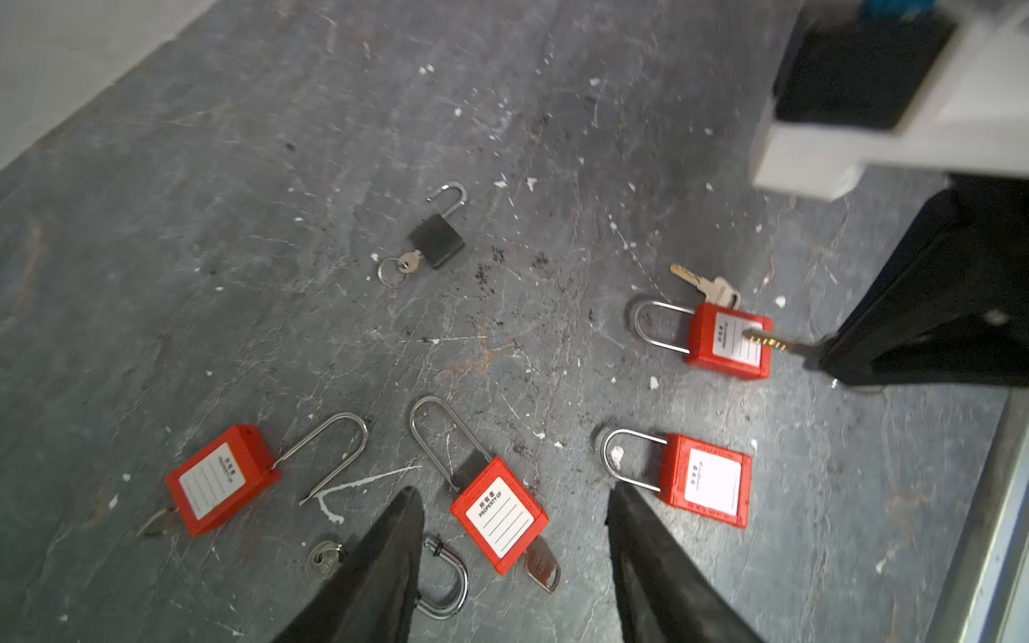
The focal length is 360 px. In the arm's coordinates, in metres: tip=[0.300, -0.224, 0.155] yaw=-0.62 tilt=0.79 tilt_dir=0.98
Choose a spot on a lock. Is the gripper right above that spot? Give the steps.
Lock: at (705, 474)
Where the gripper would land: (515, 467)
Error right in the picture ~ 0.112 m
Error up in the picture ~ -0.004 m
Picture right, in the arm's axes = (cos(yaw), sin(yaw)) = (cos(-0.62), sin(-0.62)) = (0.814, -0.581)
Picture up, in the arm's axes = (-sin(yaw), cos(yaw)) = (0.581, 0.814)
Move = error right * picture right + error up * picture up = 0.112 * (0.814, -0.581) + (-0.004) * (0.581, 0.814) = (0.089, -0.068) m
Goal = tip + move = (0.300, -0.224) + (0.089, -0.068) = (0.389, -0.292) m
Length of the move = sqrt(0.089**2 + (-0.068)**2) = 0.112 m
Lined up (within 0.02 m)? 0.112 >= 0.02, so no
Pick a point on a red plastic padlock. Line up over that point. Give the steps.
Red plastic padlock: at (233, 470)
Where the gripper would land: (515, 467)
Error right in the picture ~ -0.167 m
Error up in the picture ~ 0.000 m
Picture right, in the arm's axes = (cos(yaw), sin(yaw)) = (cos(-0.62), sin(-0.62)) = (0.814, -0.581)
Picture up, in the arm's axes = (-sin(yaw), cos(yaw)) = (0.581, 0.814)
Move = error right * picture right + error up * picture up = -0.167 * (0.814, -0.581) + 0.000 * (0.581, 0.814) = (-0.136, 0.097) m
Goal = tip + move = (0.300, -0.224) + (-0.136, 0.097) = (0.164, -0.127) m
Length of the move = sqrt((-0.136)**2 + 0.097**2) = 0.167 m
Already lined up (within 0.02 m)? 0.167 >= 0.02, so no
